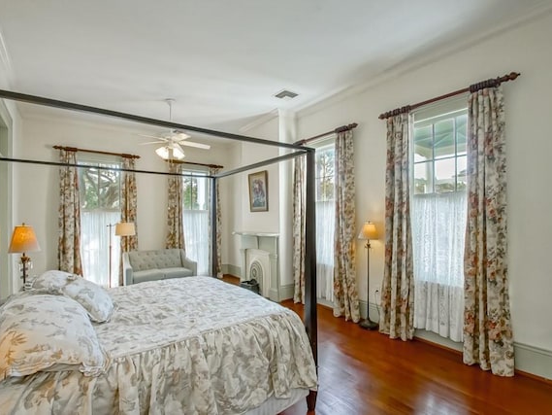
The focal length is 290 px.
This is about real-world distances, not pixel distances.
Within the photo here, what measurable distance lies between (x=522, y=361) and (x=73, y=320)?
3.43 meters

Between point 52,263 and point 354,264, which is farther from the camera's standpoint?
point 52,263

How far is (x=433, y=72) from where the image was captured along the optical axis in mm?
3117

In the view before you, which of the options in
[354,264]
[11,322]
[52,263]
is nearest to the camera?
[11,322]

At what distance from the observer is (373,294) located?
3.71 metres

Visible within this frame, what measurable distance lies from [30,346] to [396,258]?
3149 mm

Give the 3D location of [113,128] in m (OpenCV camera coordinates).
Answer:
(-2.98, -1.45, 5.46)

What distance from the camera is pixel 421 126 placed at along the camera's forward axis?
328 centimetres

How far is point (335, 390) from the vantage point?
235 centimetres

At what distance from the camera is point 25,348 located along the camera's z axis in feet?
4.34

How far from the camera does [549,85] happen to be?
234 cm

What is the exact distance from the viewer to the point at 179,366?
1.56 m

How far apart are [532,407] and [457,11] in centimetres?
311

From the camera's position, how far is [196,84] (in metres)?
3.76

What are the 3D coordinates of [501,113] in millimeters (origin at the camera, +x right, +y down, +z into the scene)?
(2025, -846, 2550)

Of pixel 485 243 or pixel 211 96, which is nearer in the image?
pixel 485 243

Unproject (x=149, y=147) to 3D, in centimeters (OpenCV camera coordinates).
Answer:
(-250, -119, 586)

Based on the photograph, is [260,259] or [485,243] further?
[260,259]

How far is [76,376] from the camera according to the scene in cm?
136

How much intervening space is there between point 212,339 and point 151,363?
34cm

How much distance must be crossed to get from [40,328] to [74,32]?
2608mm

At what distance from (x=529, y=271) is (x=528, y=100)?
1482 mm

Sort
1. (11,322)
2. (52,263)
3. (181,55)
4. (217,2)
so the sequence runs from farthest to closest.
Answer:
(52,263), (181,55), (217,2), (11,322)
